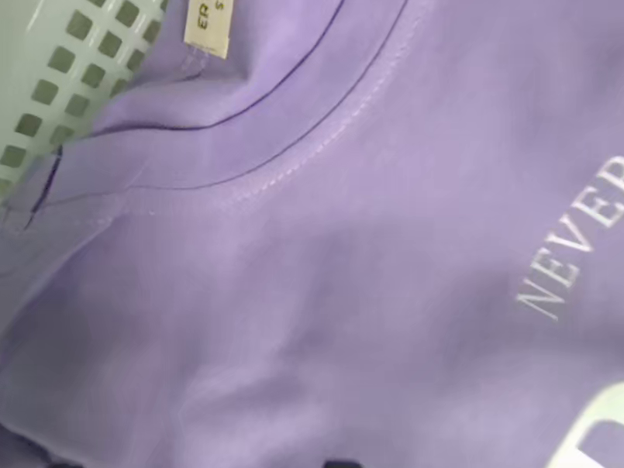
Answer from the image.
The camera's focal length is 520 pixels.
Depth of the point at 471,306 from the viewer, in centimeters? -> Depth: 16.6 cm.
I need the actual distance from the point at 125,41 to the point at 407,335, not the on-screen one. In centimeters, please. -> ~11.8 cm
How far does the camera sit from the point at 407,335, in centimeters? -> I'd say 16.5 cm.
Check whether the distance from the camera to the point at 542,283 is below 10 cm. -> No
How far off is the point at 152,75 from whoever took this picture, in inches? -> The depth is 6.3 in.
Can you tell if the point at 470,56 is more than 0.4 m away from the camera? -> No
